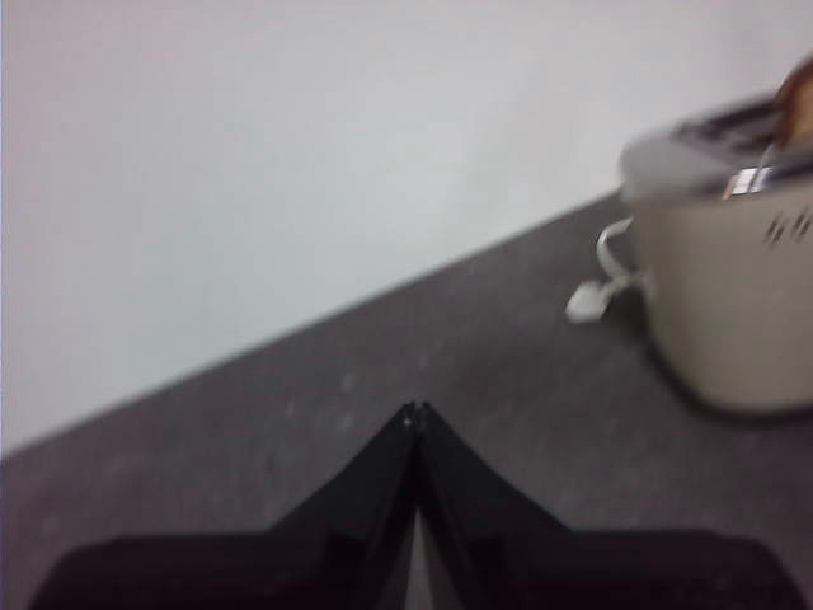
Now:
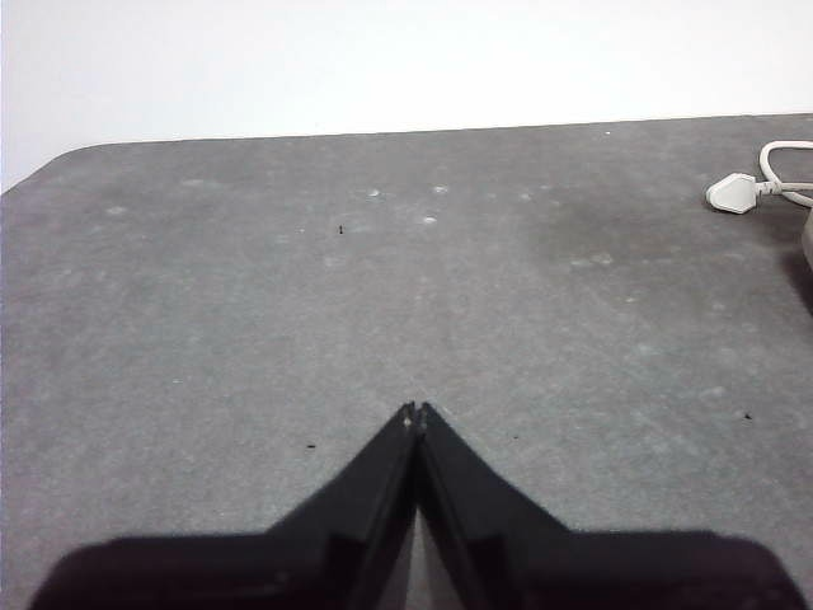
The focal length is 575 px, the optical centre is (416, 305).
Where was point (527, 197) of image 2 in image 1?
[425, 361]
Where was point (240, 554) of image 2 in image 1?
on the gripper
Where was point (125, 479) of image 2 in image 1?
out of view
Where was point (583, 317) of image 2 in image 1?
hidden
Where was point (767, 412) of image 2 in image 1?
hidden
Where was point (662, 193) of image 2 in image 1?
[533, 318]
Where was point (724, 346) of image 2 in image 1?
[621, 470]
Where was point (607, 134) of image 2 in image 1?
[473, 266]
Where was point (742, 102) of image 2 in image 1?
[571, 197]
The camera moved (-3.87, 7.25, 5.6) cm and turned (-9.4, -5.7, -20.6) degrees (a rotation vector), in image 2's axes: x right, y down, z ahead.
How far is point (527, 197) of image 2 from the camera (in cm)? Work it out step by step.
Match in image 1: (425, 361)
Lens distortion: small
Without the rotation = (425, 361) rotated by (9.4, 5.7, 20.6) degrees = (478, 278)
Parallax in y = 278 - 197 = 81 px
Pixels from centre = 278 - 305 = -27 px
Depth = (focal length × move down - pixels from centre × move ahead) / parallax = (575 × 7.25 - (-27) × 5.6) / 81 = (4168.75 - (-151.2)) / 81 = 4319.95 / 81 = 53.3 cm
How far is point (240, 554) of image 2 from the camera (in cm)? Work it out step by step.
Match in image 1: it moves with the camera, so can't triangulate
Estimated depth ≈ 5.5 cm
